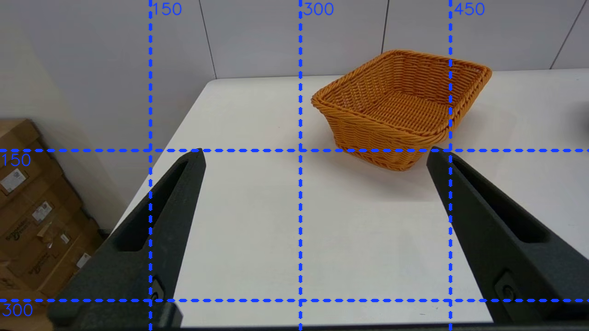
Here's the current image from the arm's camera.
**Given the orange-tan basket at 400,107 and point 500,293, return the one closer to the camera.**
Point 500,293.

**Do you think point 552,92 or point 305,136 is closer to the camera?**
Point 305,136.

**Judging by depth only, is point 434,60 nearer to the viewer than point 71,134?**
Yes.

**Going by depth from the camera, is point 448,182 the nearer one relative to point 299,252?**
Yes.

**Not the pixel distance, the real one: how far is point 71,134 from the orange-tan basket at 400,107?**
87.5 centimetres.

